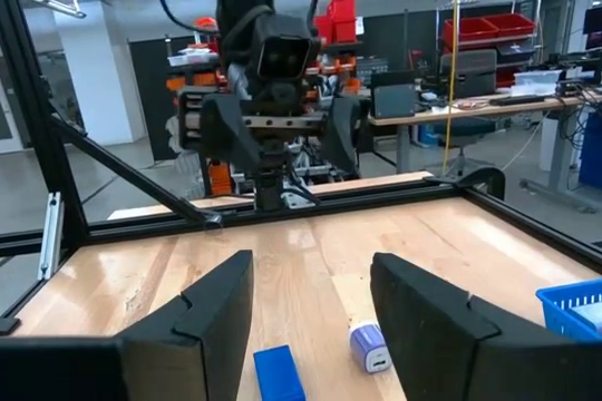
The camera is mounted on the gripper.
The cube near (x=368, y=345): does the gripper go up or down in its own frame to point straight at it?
To aim directly at the cube near (x=368, y=345), the end effector must shift, in its own frame, down.
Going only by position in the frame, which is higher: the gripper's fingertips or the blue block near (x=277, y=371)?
The gripper's fingertips are higher in the frame.
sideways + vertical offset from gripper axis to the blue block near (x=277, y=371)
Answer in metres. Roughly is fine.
Move 0.01 metres to the left and 0.19 metres down.
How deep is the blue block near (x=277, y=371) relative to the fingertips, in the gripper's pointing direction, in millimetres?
147 millimetres or so.
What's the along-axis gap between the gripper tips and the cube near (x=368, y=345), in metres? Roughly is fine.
Roughly 0.16 metres ahead of the tips.
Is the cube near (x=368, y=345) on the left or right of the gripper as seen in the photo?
The answer is right.
